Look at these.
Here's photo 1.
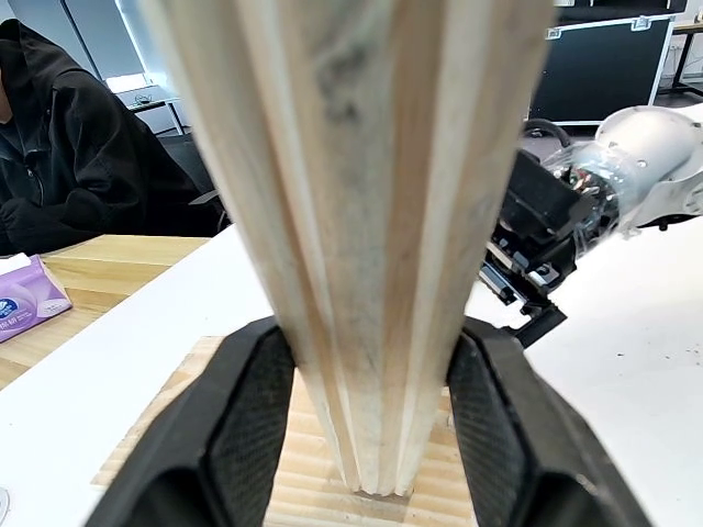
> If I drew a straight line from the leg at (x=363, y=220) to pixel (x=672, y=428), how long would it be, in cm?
26.3
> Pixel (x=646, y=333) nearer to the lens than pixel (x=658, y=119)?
no
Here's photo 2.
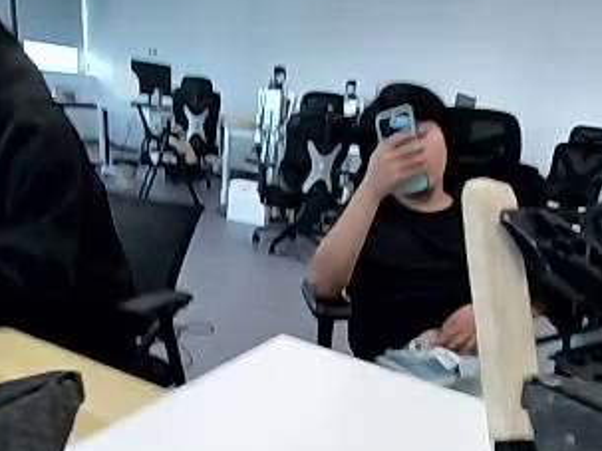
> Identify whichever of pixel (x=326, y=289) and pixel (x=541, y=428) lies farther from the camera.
pixel (x=326, y=289)
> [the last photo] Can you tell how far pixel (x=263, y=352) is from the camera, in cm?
73.9
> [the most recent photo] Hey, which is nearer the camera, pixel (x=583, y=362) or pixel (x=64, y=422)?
pixel (x=64, y=422)
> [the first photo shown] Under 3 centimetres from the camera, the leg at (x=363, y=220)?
no
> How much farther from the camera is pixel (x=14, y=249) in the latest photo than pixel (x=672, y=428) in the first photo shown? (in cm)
60.4
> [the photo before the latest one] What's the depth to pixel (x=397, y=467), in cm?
12.6
